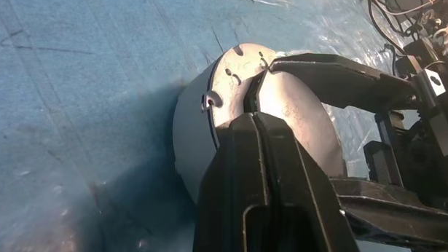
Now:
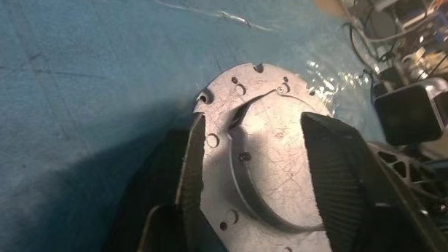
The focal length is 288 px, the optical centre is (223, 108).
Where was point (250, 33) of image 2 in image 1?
[253, 8]
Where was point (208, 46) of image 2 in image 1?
[206, 21]
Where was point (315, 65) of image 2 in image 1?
[328, 39]
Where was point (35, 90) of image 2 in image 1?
[16, 65]
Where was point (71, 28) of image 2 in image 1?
[54, 5]
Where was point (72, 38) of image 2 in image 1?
[56, 15]
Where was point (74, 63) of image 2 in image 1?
[58, 39]
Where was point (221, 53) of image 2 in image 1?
[220, 28]
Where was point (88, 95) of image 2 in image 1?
[73, 70]
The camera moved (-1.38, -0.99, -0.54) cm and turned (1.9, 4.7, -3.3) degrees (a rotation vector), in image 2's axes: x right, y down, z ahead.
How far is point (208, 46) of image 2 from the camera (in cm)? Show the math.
In image 1: (206, 21)
Lens distortion: small
Without the rotation = (206, 21) rotated by (-1.9, -4.7, 3.3) degrees = (187, 29)
Disparity in x = 187 - 208 = -21 px
Pixels from centre = 187 - 223 = -36 px
Depth = (focal length * move right - pixels from centre * move ahead) / disparity = (288 * (-1.38) - (-36) * (-0.54)) / (-21) = (-397.44 - 19.44) / (-21) = -416.88 / (-21) = 19.9 cm
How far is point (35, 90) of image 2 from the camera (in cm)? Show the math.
In image 1: (16, 65)
Lens distortion: small
Without the rotation = (16, 65) rotated by (-1.9, -4.7, 3.3) degrees = (-18, 59)
Disparity in x = -18 - 35 = -53 px
Pixels from centre = -18 - 223 = -241 px
Depth = (focal length * move right - pixels from centre * move ahead) / disparity = (288 * (-1.38) - (-241) * (-0.54)) / (-53) = (-397.44 - 130.14) / (-53) = -527.58 / (-53) = 10.0 cm
